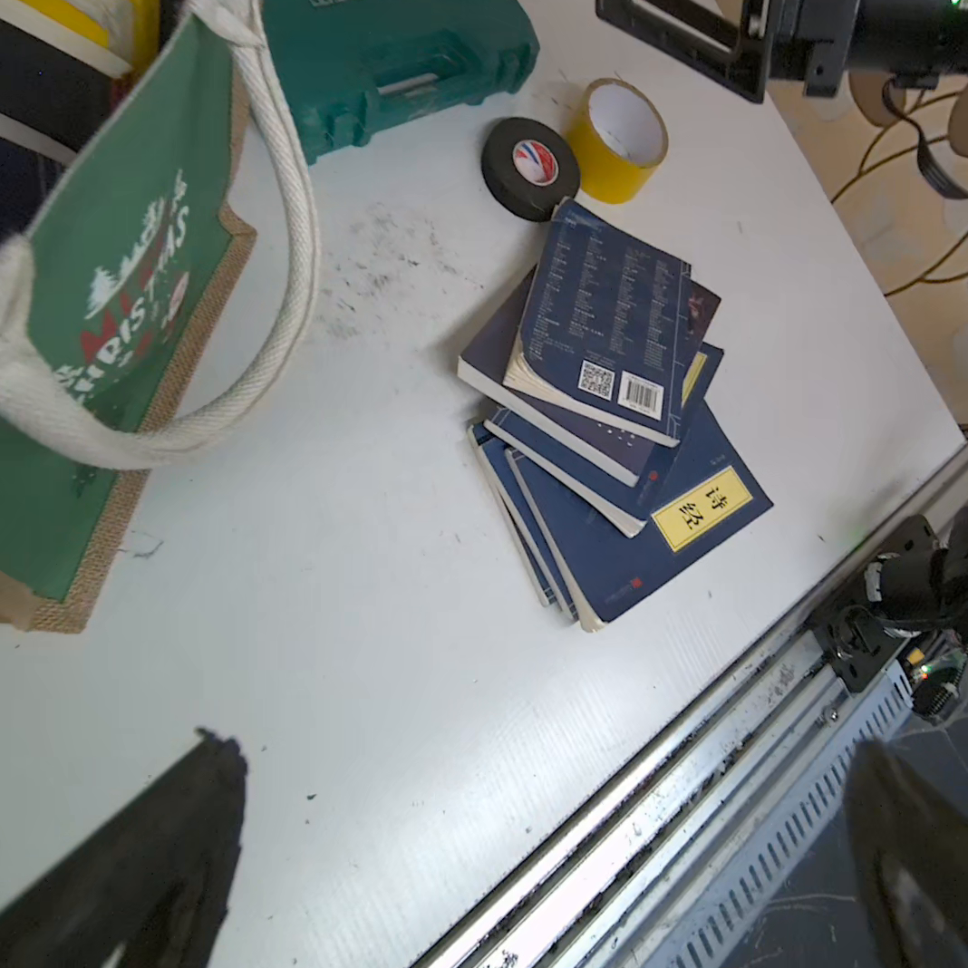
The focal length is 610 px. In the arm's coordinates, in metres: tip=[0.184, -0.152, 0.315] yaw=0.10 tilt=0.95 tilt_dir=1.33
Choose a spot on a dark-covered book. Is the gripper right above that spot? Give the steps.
Dark-covered book: at (605, 353)
Where the gripper would land: (320, 727)
Offset right in the picture ~ 0.159 m
Offset up in the picture ~ 0.230 m
Picture right, in the arm's axes = (cos(yaw), sin(yaw)) = (cos(0.10), sin(0.10)) = (0.995, 0.100)
Picture up, in the arm's axes = (-sin(yaw), cos(yaw)) = (-0.100, 0.995)
Move = offset right * picture right + offset up * picture up = 0.159 * (0.995, 0.100) + 0.230 * (-0.100, 0.995) = (0.135, 0.245) m
New position = tip + move = (0.184, -0.152) + (0.135, 0.245) = (0.319, 0.093) m
Length of the move = sqrt(0.135**2 + 0.245**2) = 0.280 m
Lined up (within 0.02 m)? 0.280 >= 0.02, so no
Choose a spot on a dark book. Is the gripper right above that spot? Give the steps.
Dark book: at (611, 568)
Where the gripper would land: (320, 727)
Offset right in the picture ~ 0.172 m
Offset up in the picture ~ 0.090 m
Picture right, in the arm's axes = (cos(yaw), sin(yaw)) = (cos(0.10), sin(0.10)) = (0.995, 0.100)
Picture up, in the arm's axes = (-sin(yaw), cos(yaw)) = (-0.100, 0.995)
Move = offset right * picture right + offset up * picture up = 0.172 * (0.995, 0.100) + 0.090 * (-0.100, 0.995) = (0.162, 0.107) m
New position = tip + move = (0.184, -0.152) + (0.162, 0.107) = (0.346, -0.045) m
Length of the move = sqrt(0.162**2 + 0.107**2) = 0.194 m
Lined up (within 0.02 m)? 0.194 >= 0.02, so no
